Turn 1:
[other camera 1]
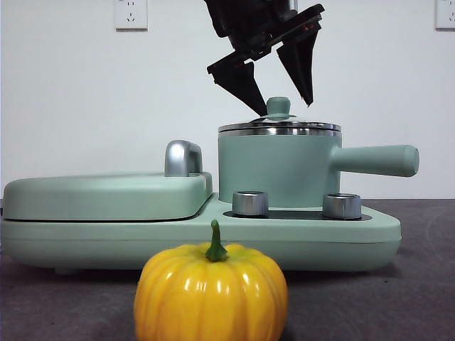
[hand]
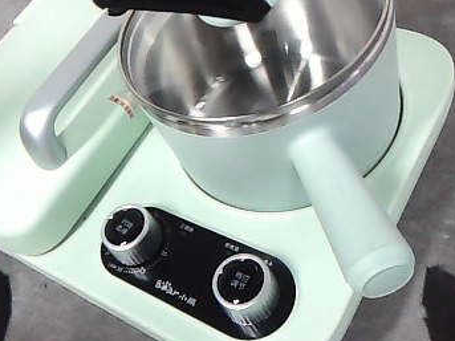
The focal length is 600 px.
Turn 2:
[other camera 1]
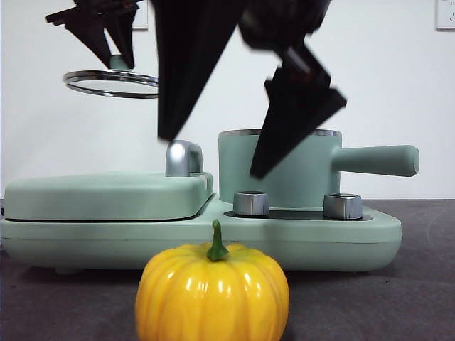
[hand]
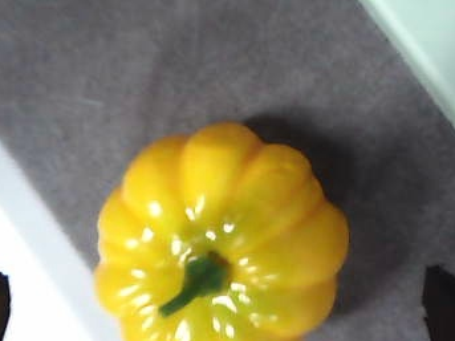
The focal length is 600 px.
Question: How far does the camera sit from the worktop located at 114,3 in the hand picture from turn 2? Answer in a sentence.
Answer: It's roughly 9.1 inches from the lens.

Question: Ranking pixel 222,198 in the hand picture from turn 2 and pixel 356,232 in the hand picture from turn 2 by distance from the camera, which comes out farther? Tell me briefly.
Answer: Farther: pixel 356,232 in the hand picture from turn 2

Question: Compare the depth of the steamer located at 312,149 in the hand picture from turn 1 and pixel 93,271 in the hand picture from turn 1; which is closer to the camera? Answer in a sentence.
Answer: The steamer located at 312,149 in the hand picture from turn 1 is in front.

